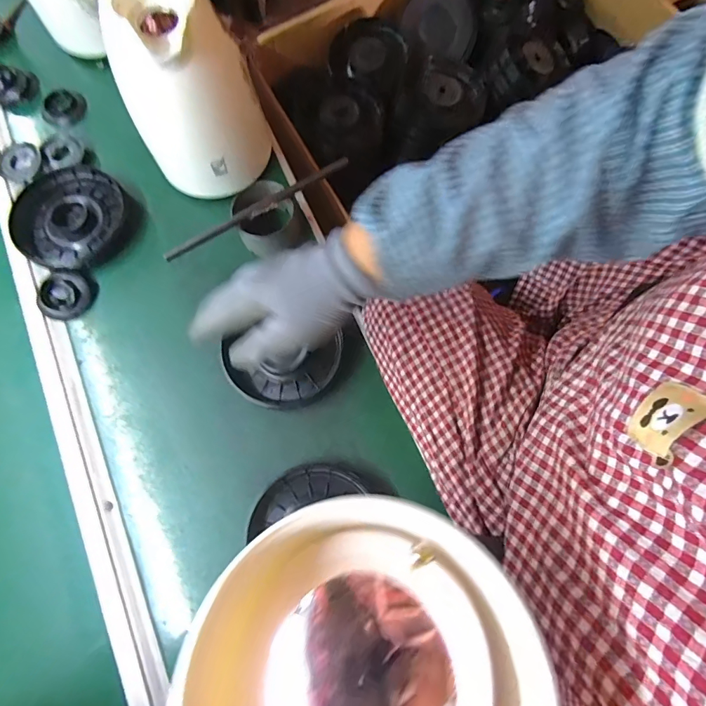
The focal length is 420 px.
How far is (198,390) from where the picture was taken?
49.2cm

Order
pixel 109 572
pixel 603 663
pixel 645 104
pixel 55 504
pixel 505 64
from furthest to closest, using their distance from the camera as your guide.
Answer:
1. pixel 505 64
2. pixel 55 504
3. pixel 109 572
4. pixel 645 104
5. pixel 603 663

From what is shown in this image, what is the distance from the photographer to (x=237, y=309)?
1.058 ft

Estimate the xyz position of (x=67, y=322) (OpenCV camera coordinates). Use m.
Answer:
(-0.342, -0.036, 0.502)

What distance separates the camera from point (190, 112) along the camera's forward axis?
0.433 metres

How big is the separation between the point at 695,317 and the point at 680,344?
15mm

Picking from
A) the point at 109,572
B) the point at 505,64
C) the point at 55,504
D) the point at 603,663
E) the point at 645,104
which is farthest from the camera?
the point at 505,64

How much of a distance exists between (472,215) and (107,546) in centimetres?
47.3

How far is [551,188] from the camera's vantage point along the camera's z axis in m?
0.253

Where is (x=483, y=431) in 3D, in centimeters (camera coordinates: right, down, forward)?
(12.2, 7.4, 39.2)

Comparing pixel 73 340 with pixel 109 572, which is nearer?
pixel 109 572

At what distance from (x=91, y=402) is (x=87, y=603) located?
219mm

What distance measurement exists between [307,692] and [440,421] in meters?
0.247

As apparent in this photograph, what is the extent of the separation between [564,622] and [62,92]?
2.631 feet

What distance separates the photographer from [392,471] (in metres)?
0.473

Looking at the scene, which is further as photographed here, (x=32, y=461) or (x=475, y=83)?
(x=475, y=83)

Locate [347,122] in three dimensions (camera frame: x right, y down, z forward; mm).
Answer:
(-9, -364, 663)

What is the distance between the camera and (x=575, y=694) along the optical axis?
0.209 m

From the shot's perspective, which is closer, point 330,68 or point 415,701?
point 415,701

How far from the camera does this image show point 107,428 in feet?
1.554

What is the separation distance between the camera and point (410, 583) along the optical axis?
22.0 centimetres

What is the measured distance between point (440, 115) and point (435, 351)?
45.1 cm

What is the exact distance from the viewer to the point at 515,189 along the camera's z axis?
0.851 ft
